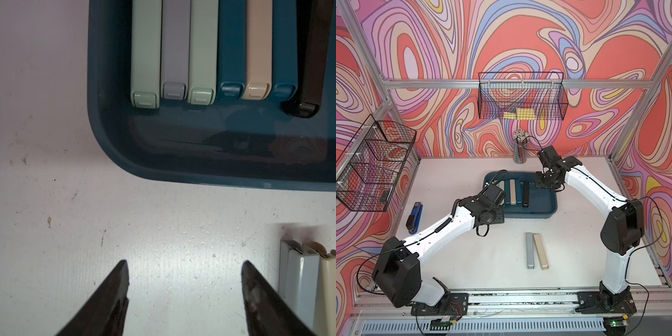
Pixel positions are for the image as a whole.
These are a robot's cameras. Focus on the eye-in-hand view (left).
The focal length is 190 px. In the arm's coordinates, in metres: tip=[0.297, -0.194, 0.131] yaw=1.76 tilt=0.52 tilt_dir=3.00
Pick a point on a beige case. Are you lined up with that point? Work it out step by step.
Beige case: pixel (332, 290)
Going straight down, the gripper lands at: (162, 216)
Gap right in the image ≈ 0.185 m
Gap up in the image ≈ -0.077 m
Image right, in the arm's axes = (cos(yaw), sin(yaw)) = (cos(1.76), sin(1.76)) = (-0.188, 0.982)
Image up, in the arm's axes = (-sin(yaw), cos(yaw)) = (-0.982, -0.188)
Move = gap right × image right + gap up × image up = 0.185 × (-0.188, 0.982) + (-0.077) × (-0.982, -0.188) = (0.041, 0.196) m
Target = tip + move = (0.297, -0.194) + (0.041, 0.196) = (0.338, 0.002) m
Length of the move = √(0.041² + 0.196²) = 0.200 m
Lined up (within 0.02 m)? 0.200 ≥ 0.02, so no
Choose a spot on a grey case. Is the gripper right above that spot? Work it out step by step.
Grey case: pixel (303, 272)
Going straight down, the gripper lands at: (162, 216)
Gap right in the image ≈ 0.146 m
Gap up in the image ≈ -0.054 m
Image right, in the arm's axes = (cos(yaw), sin(yaw)) = (cos(1.76), sin(1.76)) = (-0.188, 0.982)
Image up, in the arm's axes = (-sin(yaw), cos(yaw)) = (-0.982, -0.188)
Move = gap right × image right + gap up × image up = 0.146 × (-0.188, 0.982) + (-0.054) × (-0.982, -0.188) = (0.026, 0.154) m
Target = tip + move = (0.297, -0.194) + (0.026, 0.154) = (0.323, -0.040) m
Length of the move = √(0.026² + 0.154²) = 0.156 m
Lined up (within 0.02 m)? 0.156 ≥ 0.02, so no
